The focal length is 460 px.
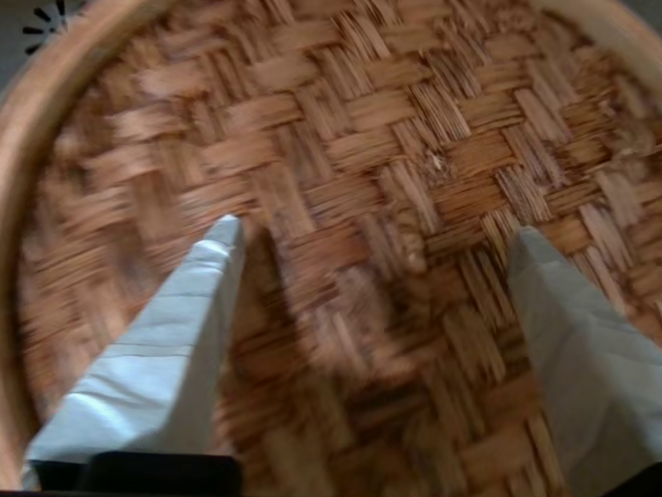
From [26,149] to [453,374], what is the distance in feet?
0.502

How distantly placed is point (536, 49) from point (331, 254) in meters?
0.118

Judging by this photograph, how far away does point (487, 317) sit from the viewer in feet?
0.476

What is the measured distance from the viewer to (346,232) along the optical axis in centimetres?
14.6

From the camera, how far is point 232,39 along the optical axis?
0.167 metres

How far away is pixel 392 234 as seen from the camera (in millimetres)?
147

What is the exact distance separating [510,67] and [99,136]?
0.493 ft

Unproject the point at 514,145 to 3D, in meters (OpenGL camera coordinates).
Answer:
(0.065, 0.037, -0.162)

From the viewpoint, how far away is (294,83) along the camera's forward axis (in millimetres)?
162

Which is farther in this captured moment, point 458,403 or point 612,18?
point 612,18

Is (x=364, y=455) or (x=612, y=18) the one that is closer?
(x=364, y=455)

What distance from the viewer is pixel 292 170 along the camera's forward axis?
0.151 metres

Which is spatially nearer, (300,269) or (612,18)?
(300,269)

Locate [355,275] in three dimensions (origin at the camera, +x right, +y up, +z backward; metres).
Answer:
(0.008, -0.008, -0.143)

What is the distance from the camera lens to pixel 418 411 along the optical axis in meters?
0.137

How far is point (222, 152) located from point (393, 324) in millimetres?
79

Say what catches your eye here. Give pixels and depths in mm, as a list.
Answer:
- lid (381, 116): 160 mm

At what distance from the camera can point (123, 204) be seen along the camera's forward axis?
14.8 cm
